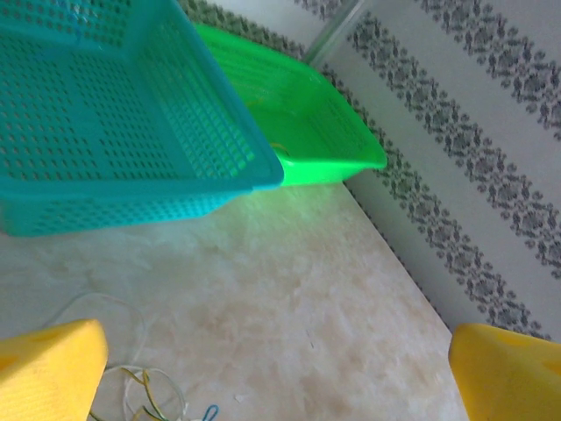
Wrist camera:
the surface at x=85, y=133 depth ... 366mm
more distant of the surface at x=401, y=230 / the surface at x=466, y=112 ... the surface at x=401, y=230
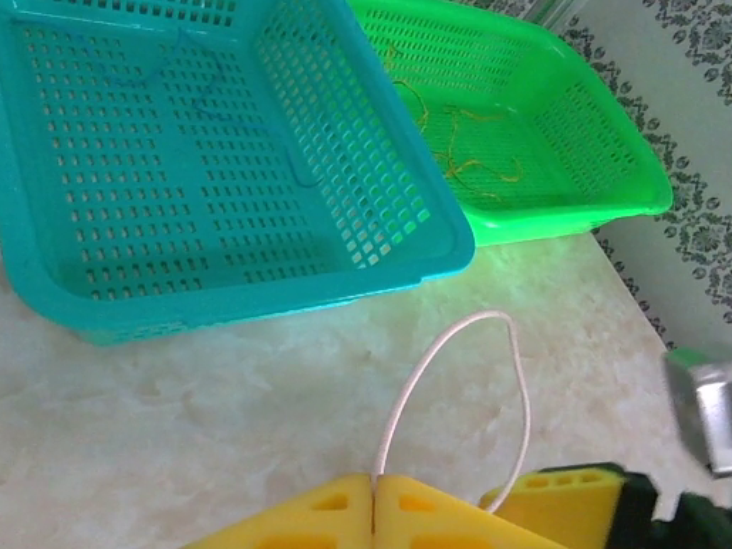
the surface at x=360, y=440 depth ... 370mm
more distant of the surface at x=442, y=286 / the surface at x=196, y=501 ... the surface at x=442, y=286
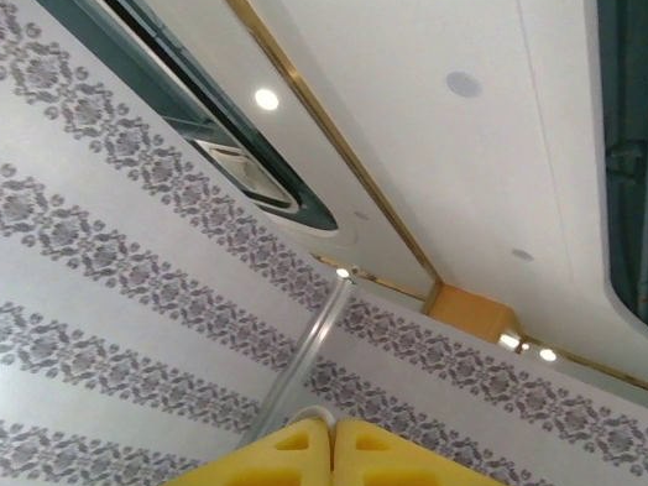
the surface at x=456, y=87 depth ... 2010mm
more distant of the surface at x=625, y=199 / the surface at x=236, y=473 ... the surface at x=625, y=199
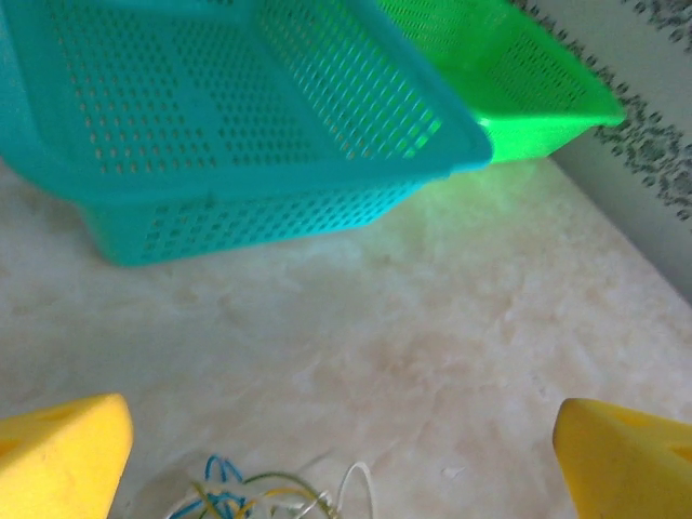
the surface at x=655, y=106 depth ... 548mm
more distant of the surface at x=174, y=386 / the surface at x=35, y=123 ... the surface at x=174, y=386
